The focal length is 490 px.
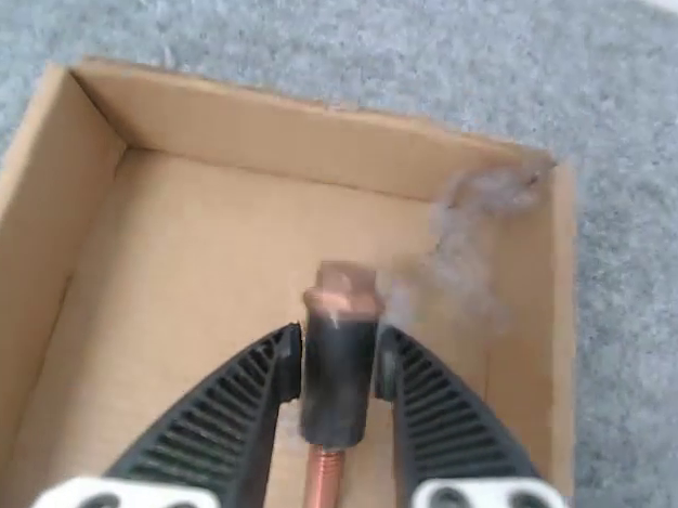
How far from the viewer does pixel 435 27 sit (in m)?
0.21

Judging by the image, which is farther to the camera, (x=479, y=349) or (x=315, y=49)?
(x=315, y=49)

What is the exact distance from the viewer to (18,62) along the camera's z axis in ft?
0.64

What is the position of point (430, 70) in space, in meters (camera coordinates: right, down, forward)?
(0.039, -0.078, 0.208)

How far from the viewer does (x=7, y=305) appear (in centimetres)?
13.5

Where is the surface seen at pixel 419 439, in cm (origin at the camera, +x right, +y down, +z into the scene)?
(1.5, 3.4, 8.9)

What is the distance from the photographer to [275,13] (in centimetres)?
21.2

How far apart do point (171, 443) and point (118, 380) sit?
0.09 m

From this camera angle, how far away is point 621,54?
21.7 cm

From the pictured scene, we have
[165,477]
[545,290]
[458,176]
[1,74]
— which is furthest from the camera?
[1,74]

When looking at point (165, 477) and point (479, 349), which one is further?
point (479, 349)

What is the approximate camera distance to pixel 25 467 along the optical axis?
0.483 feet

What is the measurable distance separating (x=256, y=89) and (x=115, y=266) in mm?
77

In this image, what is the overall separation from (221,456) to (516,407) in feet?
0.32

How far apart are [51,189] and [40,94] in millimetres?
27

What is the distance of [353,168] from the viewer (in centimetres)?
17.6

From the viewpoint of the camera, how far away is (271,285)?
17.3cm

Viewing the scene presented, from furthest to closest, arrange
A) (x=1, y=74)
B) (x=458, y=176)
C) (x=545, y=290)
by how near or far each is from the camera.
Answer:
(x=1, y=74) > (x=458, y=176) > (x=545, y=290)

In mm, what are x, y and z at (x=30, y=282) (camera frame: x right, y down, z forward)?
(-89, 8, 143)

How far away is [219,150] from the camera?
17.8cm

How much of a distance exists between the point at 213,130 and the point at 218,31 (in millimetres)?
65

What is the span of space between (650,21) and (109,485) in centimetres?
27.7
